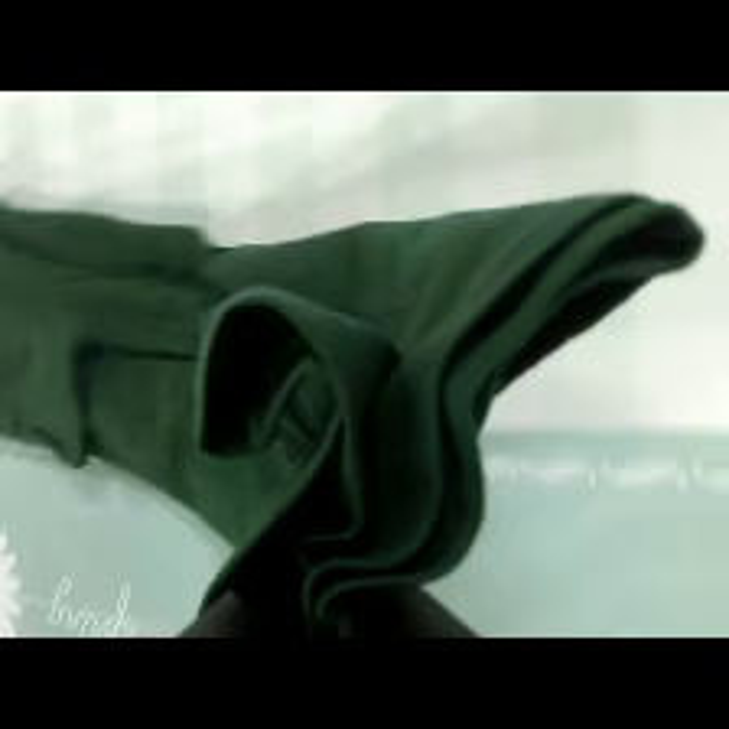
- depth reading for the spot at pixel <291, 203>: 395 millimeters
- the spot at pixel <187, 196> distance to camera: 438 millimeters
- direct distance the spot at pixel <291, 203>–the spot at pixel <131, 151>: 132 millimeters
- the spot at pixel <131, 151> distance to camera: 463 millimeters
- the spot at pixel <506, 506> depth value: 343 millimeters
- estimated 3D distance, the spot at pixel <506, 506> to the spot at pixel <629, 164>: 154 millimeters
- depth reading for the spot at pixel <629, 164>: 298 millimeters
- sensor-to-spot at pixel <597, 382> distance: 315 millimeters
